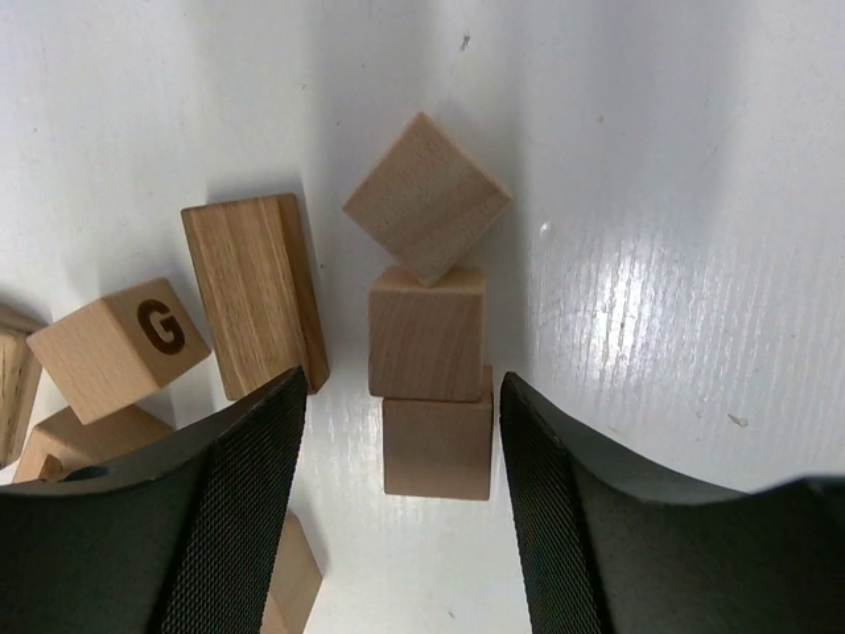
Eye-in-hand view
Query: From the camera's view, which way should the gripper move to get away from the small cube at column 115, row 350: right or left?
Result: Right.
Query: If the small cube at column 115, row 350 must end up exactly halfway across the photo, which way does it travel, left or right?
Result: Right.
